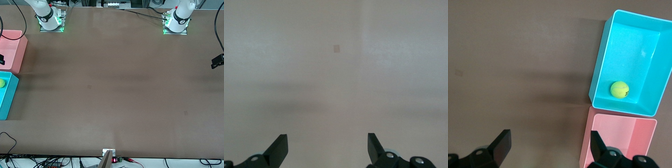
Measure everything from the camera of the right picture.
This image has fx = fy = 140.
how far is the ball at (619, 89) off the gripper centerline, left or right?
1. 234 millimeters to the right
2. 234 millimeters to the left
1
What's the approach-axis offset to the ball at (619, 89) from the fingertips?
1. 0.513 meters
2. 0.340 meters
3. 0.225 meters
2
